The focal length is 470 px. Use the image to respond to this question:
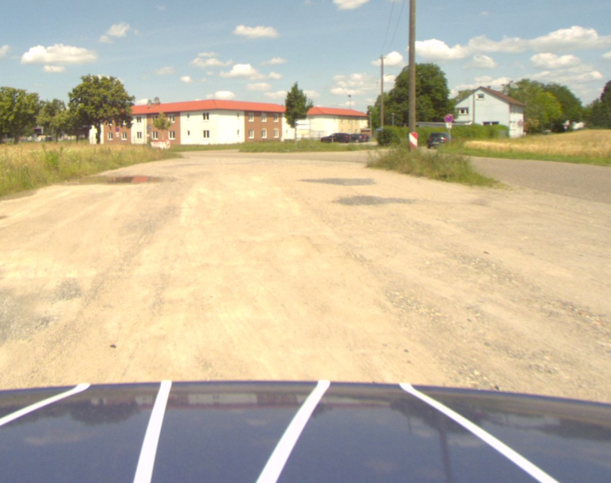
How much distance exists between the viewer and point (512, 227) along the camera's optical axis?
8932mm

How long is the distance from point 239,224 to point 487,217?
14.4 feet

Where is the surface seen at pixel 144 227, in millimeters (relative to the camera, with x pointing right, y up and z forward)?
(-2861, 168, 8023)

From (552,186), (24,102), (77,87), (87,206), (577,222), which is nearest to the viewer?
(577,222)

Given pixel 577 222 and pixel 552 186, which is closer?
pixel 577 222

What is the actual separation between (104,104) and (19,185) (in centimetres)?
4794

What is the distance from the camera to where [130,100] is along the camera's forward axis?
181 ft

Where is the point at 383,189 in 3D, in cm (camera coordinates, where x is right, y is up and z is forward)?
(190, 143, 1344)

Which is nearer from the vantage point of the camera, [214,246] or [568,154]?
[214,246]

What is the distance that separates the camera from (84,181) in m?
17.1

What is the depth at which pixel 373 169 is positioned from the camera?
18589mm

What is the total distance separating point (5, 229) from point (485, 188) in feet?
37.3

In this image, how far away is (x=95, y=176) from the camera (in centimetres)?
1786

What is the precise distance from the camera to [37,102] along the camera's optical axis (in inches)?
2588

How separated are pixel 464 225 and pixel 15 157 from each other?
47.2 ft

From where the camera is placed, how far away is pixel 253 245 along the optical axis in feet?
23.2

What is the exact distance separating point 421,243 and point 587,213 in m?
4.21

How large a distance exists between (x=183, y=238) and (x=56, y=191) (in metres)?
8.14

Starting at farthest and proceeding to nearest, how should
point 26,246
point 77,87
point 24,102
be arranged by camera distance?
point 24,102 > point 77,87 > point 26,246

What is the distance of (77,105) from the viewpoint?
5376 centimetres

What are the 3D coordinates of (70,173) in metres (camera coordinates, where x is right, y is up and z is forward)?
(-8.87, 2.36, 16.16)

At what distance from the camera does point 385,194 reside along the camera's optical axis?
493 inches

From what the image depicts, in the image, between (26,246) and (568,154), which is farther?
(568,154)
